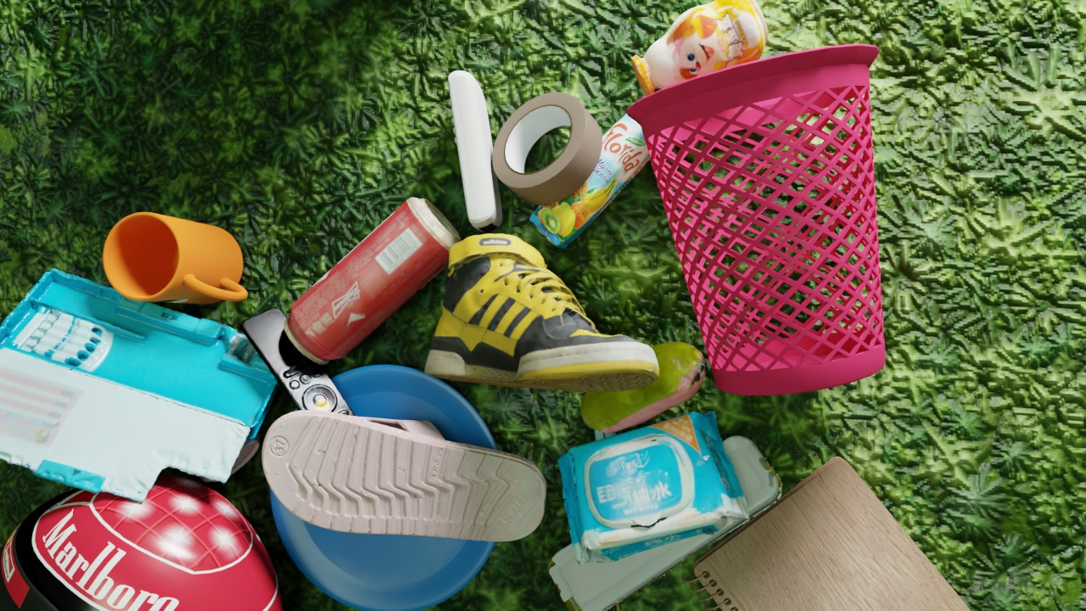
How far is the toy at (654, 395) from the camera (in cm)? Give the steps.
Edges: (590, 427), (700, 351)
Physical size across the view ~ 10.9 cm
Size in the image = sqrt((700 - 590)**2 + (427 - 351)**2) = 134 px
Focal length ~ 780 px
Depth = focal length * physical size / size in the image = 780 * 10.9 / 134 = 63.4 cm
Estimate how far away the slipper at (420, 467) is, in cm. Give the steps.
Edges: (262, 463), (545, 492)
Physical size across the view ~ 24.3 cm
Size in the image = sqrt((545 - 262)**2 + (492 - 463)**2) = 284 px
Depth = focal length * physical size / size in the image = 780 * 24.3 / 284 = 66.7 cm
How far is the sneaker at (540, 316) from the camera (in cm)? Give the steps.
Edges: (431, 342), (658, 366)
Physical size across the view ~ 18.3 cm
Size in the image = sqrt((658 - 431)**2 + (366 - 342)**2) = 228 px
Depth = focal length * physical size / size in the image = 780 * 18.3 / 228 = 62.6 cm
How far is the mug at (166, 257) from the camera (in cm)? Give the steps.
Edges: (102, 256), (243, 260)
Physical size across the view ~ 12.9 cm
Size in the image = sqrt((243 - 102)**2 + (260 - 256)**2) = 141 px
Depth = focal length * physical size / size in the image = 780 * 12.9 / 141 = 71.4 cm
